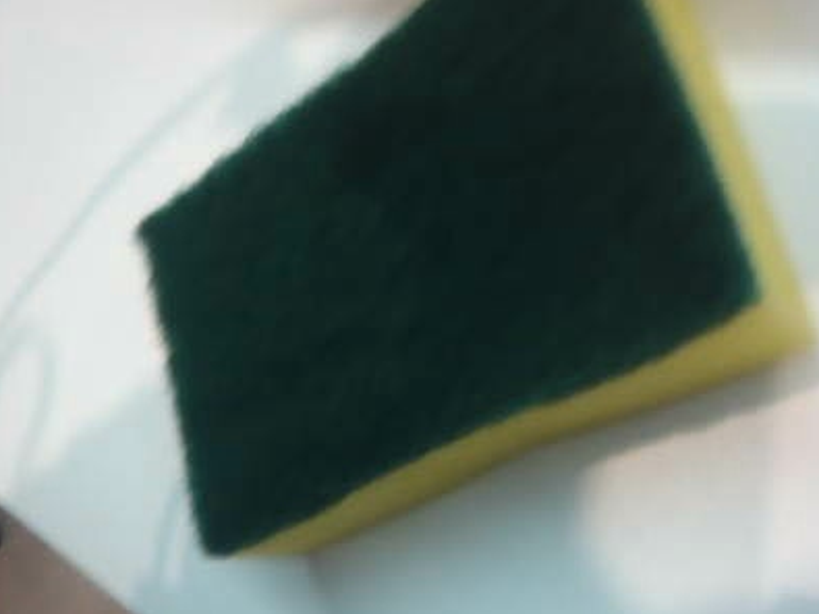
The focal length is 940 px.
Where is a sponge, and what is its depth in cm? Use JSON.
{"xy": [500, 241], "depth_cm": 13.2}
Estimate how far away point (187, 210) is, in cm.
18.1
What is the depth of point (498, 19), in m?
0.135
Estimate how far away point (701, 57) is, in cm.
13.7
